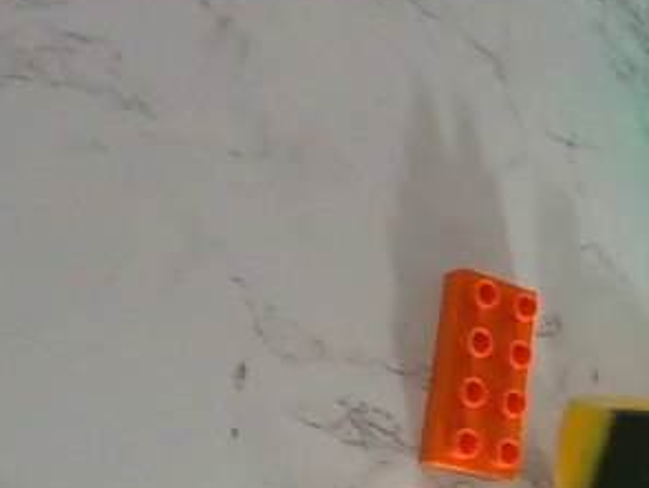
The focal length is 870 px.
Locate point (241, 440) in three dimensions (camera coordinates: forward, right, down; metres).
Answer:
(0.241, -0.023, 0.055)

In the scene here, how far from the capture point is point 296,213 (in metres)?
0.27

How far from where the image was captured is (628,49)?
34.7cm

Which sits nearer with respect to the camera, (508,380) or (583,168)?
(508,380)

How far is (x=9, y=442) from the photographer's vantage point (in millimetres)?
215

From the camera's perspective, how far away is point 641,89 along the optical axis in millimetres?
346

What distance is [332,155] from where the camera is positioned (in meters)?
0.28

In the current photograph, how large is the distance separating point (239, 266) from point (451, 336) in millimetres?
70

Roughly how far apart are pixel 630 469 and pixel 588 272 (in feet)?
0.46

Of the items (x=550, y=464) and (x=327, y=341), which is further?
(x=550, y=464)

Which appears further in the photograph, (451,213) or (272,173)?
(451,213)

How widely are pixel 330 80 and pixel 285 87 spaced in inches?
0.64

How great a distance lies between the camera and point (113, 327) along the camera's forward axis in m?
0.23

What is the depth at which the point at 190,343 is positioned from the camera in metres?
0.24

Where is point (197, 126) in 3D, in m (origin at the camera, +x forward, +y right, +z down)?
(0.257, -0.037, -0.033)

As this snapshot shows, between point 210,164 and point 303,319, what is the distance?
0.05m

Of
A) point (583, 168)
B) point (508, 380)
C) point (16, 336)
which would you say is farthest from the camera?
point (583, 168)

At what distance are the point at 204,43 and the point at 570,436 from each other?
15.4 cm

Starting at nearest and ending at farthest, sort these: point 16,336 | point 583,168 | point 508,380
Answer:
point 16,336 → point 508,380 → point 583,168

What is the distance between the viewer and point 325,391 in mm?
256

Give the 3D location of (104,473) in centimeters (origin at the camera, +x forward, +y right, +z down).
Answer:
(22.3, -5.7, 6.0)

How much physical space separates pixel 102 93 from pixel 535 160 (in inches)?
6.03

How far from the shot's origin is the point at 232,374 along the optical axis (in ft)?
0.80
